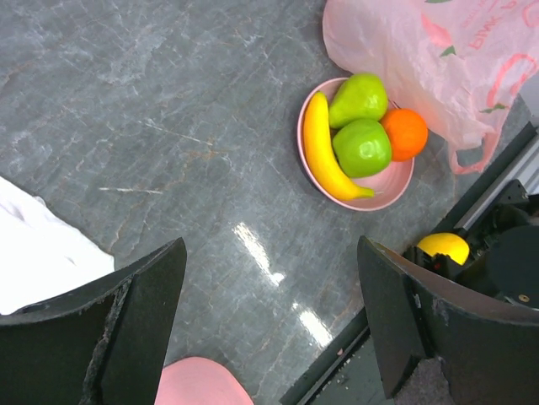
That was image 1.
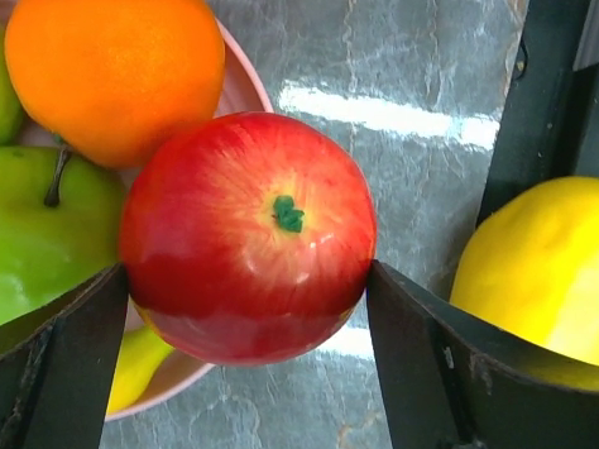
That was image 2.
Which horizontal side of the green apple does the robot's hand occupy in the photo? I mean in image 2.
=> Right
